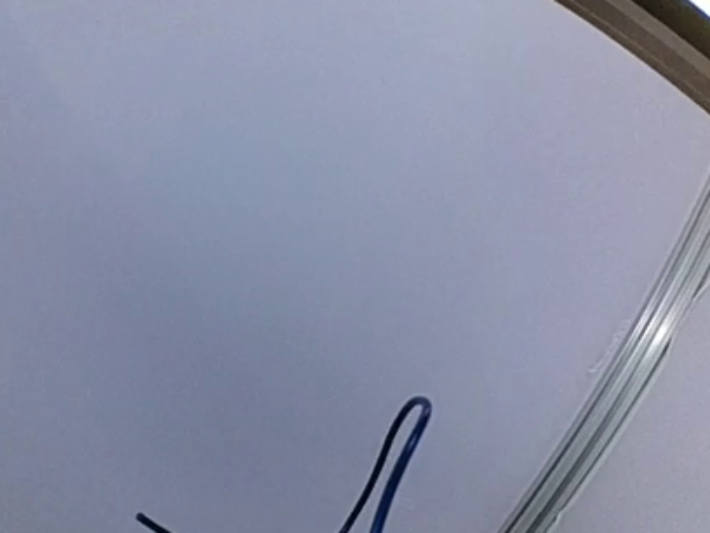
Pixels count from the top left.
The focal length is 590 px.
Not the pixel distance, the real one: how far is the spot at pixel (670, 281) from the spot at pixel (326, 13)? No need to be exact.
42 cm.
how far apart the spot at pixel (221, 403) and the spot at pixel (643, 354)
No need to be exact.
42 cm.
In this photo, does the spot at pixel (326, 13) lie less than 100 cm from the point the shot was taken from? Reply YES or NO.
YES.
